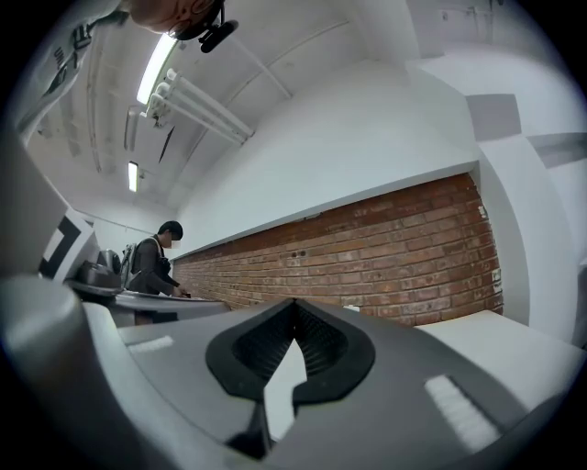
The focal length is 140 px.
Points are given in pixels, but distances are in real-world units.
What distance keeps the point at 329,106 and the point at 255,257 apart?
4.365 feet

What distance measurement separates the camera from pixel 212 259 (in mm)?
1529

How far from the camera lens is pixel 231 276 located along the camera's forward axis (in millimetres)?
1221

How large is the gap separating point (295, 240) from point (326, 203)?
1.076ft

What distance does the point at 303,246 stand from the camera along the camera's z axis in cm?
85.9

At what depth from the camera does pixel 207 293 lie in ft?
4.750

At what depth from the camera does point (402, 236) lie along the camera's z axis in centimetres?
56.1

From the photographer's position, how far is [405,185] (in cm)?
53.5

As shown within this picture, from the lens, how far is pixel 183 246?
210.0 centimetres

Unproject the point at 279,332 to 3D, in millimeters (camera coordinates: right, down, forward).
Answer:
(-12, 69, 84)

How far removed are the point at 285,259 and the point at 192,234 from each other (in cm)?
185.4

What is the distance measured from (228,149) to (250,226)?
5.481 ft

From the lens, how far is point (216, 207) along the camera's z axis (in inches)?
58.04

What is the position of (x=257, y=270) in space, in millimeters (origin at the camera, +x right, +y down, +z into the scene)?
(-302, 289, 1040)

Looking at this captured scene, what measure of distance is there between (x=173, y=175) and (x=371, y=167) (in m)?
3.644

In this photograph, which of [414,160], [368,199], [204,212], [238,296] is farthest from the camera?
[204,212]

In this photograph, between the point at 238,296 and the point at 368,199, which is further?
the point at 238,296

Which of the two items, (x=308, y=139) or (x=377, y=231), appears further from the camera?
(x=308, y=139)

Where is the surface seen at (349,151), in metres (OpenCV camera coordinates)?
(0.291, -0.445, 0.657)

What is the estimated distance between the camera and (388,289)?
543 millimetres

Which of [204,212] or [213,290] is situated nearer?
[213,290]

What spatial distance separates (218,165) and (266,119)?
1.043 m

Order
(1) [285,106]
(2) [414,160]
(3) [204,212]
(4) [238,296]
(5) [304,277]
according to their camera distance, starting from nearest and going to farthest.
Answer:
(2) [414,160] → (5) [304,277] → (4) [238,296] → (1) [285,106] → (3) [204,212]
